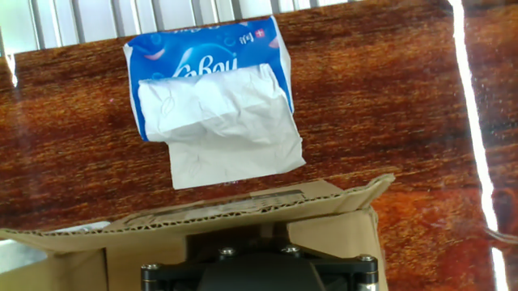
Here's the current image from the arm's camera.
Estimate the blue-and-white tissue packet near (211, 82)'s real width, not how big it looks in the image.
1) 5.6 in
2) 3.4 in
1)
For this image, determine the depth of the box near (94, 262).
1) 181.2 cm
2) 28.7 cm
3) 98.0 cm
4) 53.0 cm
2)
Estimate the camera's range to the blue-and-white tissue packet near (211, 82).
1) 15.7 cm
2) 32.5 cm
2)
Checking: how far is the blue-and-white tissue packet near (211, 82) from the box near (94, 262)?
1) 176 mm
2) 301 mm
1)
